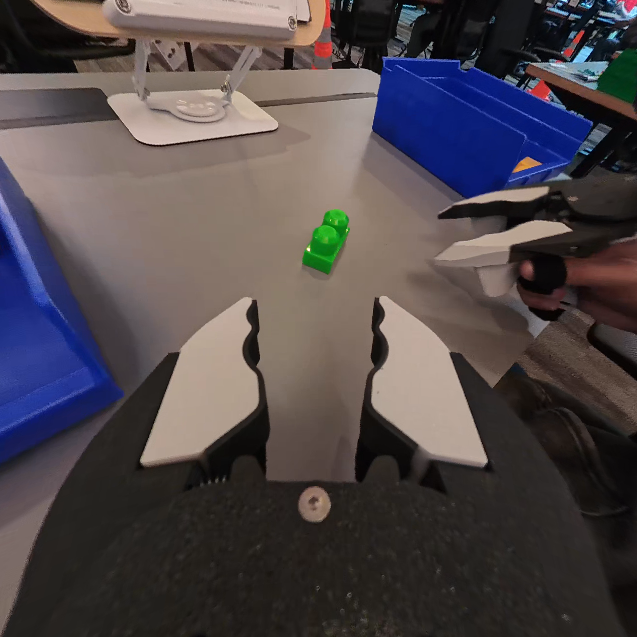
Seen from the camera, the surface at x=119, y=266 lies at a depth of 247 mm.
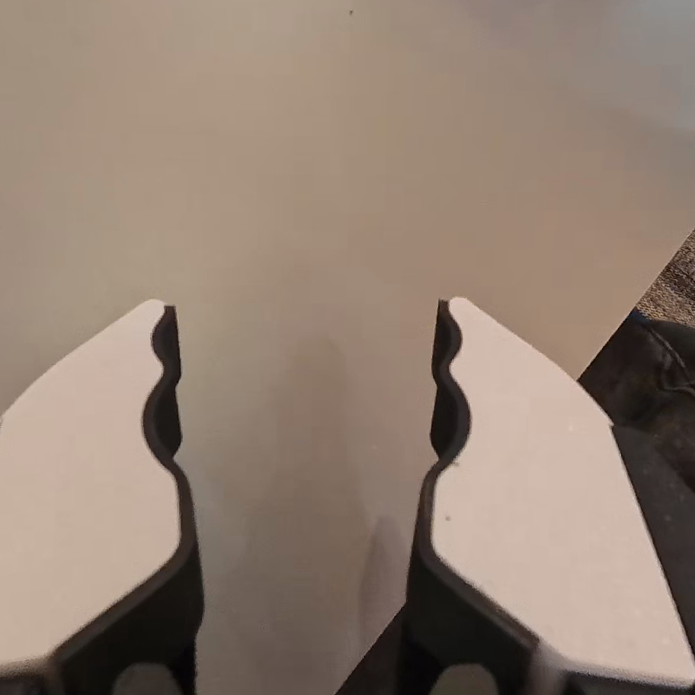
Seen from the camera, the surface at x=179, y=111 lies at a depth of 236 mm.
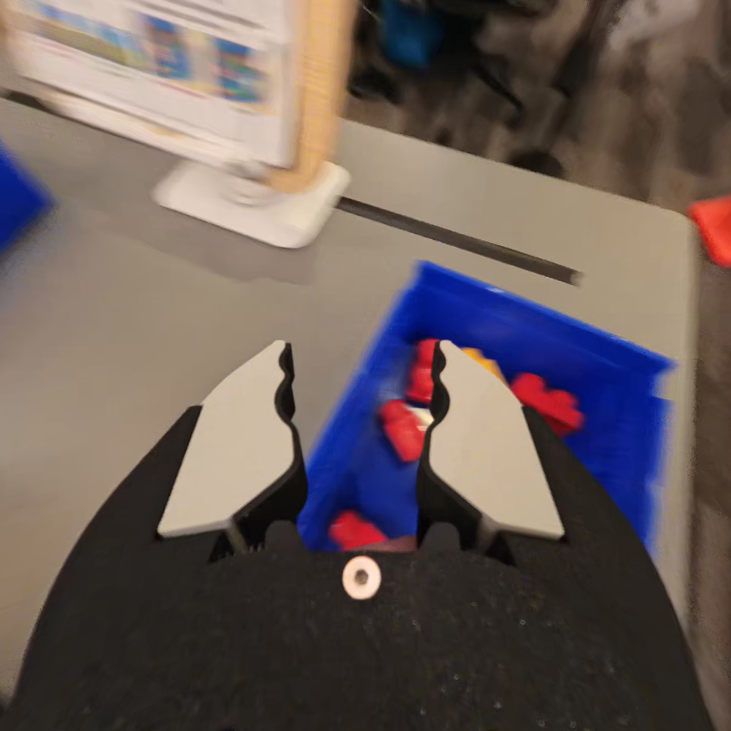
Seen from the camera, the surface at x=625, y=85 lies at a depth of 1675 mm.
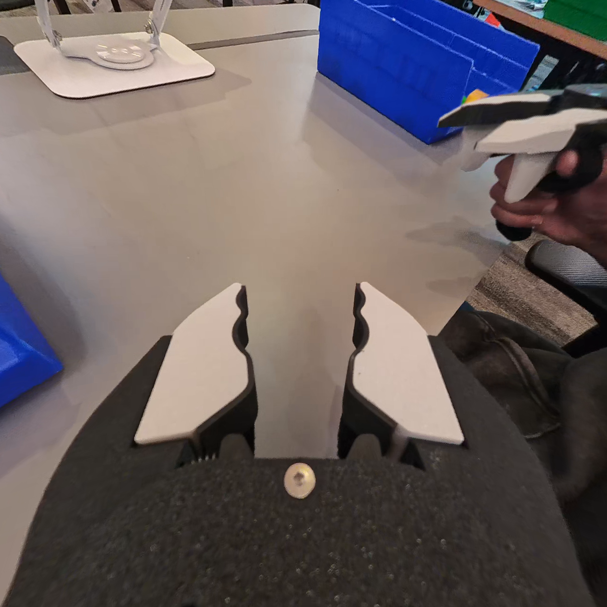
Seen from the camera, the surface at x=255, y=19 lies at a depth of 560 mm.
